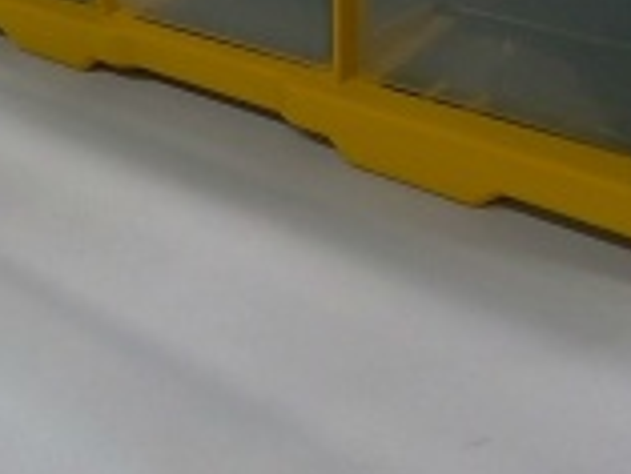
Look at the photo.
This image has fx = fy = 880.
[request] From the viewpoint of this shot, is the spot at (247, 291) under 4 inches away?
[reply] no
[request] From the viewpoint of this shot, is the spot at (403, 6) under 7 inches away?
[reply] no
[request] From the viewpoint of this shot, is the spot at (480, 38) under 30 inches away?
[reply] yes
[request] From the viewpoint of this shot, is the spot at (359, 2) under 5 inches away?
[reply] no
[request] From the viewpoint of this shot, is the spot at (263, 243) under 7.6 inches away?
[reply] no
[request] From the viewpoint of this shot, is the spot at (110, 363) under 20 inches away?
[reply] yes
